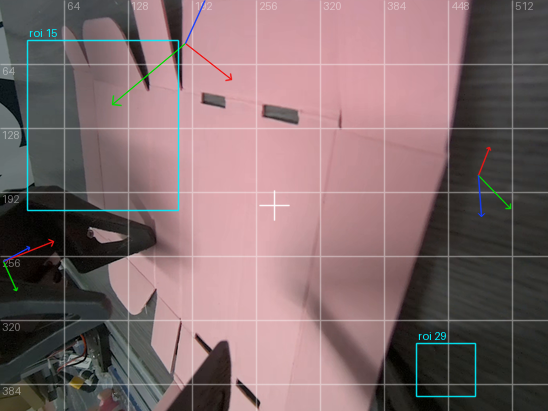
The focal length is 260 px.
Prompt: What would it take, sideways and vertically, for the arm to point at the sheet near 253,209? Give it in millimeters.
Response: left 21 mm, up 31 mm

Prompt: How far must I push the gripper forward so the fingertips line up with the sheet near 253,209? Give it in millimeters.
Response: ~44 mm

